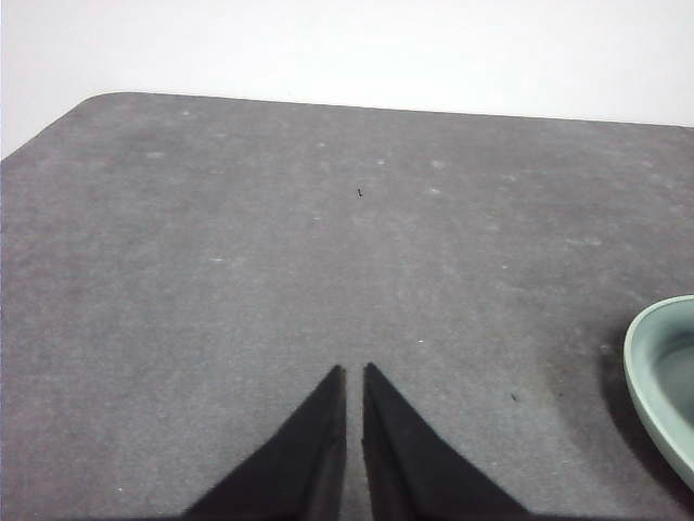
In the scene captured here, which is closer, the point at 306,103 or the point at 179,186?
the point at 179,186

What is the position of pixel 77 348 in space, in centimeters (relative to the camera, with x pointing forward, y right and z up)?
(27.9, -15.6, -5.0)

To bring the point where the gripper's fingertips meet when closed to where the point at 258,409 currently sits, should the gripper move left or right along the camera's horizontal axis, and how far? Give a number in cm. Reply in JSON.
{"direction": "left", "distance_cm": 5.1}

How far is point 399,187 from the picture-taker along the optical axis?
49.3cm

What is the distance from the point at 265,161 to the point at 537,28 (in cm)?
42.1

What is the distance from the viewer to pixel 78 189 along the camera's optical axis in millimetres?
435

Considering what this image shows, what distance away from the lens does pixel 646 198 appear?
518 millimetres

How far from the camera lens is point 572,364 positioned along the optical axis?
11.82 inches

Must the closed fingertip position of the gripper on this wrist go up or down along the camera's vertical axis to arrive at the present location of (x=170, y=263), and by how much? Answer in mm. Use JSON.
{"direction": "up", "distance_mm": 28}

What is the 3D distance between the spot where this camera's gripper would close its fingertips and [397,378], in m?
0.162

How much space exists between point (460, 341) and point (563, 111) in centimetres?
55.6

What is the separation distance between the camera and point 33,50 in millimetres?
635

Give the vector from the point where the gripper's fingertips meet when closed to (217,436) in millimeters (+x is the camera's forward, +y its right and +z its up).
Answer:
(116, -68, -55)

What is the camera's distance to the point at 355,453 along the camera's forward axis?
0.237 metres

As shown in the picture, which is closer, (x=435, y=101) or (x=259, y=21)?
(x=259, y=21)

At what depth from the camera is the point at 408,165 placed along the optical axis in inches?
21.28

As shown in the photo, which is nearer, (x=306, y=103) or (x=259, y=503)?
(x=259, y=503)

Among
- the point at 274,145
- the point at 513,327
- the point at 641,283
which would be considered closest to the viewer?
the point at 513,327

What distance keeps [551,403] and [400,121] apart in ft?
1.571

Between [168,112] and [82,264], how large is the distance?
0.339 meters

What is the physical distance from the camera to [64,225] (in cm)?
38.5

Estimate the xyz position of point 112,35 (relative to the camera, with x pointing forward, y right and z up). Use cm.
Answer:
(63.4, -31.1, 29.0)

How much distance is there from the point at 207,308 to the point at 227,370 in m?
0.057

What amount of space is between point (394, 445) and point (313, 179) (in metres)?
0.425

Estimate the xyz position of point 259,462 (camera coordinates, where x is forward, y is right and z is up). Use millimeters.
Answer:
(79, -15, -32)

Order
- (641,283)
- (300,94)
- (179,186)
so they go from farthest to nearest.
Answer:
(300,94) > (179,186) > (641,283)

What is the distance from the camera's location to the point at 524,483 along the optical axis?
23.1 cm
